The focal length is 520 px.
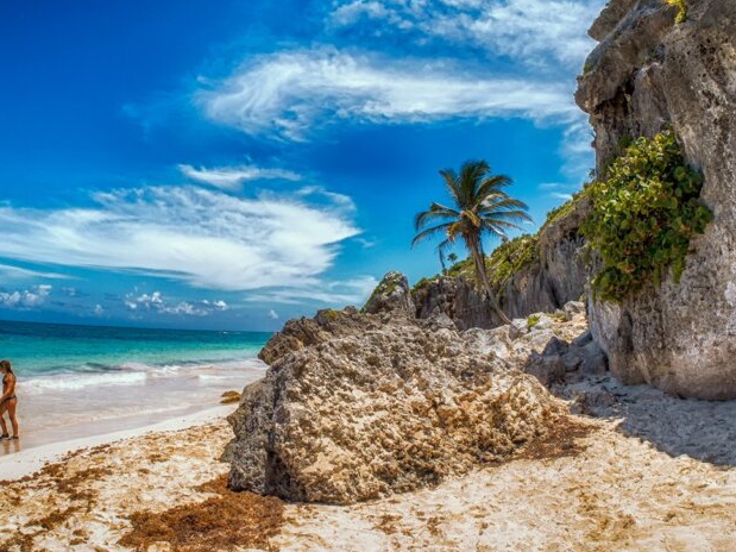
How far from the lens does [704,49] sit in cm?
713

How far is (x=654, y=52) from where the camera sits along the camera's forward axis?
8.92m

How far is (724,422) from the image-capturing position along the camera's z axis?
20.8 ft

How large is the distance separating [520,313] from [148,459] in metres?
23.4

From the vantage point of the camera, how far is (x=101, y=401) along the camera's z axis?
17101mm

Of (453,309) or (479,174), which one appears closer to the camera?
(479,174)

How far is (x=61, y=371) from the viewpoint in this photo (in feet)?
90.5

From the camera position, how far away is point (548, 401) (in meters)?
8.00

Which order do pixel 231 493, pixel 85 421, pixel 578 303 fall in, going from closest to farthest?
pixel 231 493 → pixel 85 421 → pixel 578 303

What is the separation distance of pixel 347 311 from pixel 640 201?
6.98 m

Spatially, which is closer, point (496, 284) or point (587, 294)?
point (587, 294)

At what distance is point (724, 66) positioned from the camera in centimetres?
697

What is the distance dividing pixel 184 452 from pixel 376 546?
14.7ft

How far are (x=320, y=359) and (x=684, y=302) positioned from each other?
5611 mm

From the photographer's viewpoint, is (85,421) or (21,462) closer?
(21,462)

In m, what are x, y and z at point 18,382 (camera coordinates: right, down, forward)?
(-13.88, 4.28, 21.62)

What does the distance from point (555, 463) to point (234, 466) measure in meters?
3.91

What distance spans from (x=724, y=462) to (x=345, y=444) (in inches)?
160

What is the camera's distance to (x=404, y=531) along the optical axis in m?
4.97

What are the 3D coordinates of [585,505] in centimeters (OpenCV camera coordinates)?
(211, 222, 493)

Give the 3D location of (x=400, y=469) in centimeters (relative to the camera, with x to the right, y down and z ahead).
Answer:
(40, 231, 620)

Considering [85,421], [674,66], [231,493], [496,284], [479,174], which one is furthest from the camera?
[496,284]

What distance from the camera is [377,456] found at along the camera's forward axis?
245 inches
